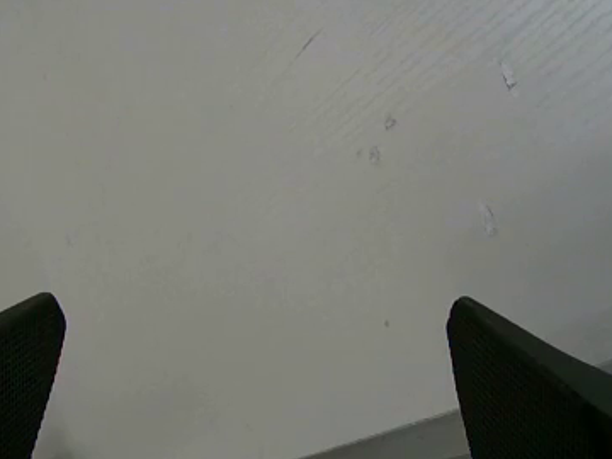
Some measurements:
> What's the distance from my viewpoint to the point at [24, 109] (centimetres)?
Approx. 48.5 cm.
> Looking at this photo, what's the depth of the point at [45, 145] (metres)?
Approx. 0.473 m.
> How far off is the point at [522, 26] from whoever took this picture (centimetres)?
Approx. 20.0 cm.
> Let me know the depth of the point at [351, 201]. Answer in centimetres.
Approx. 26.6 cm.
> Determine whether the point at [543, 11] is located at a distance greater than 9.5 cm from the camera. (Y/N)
Y.
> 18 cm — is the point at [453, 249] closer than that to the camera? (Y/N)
N.
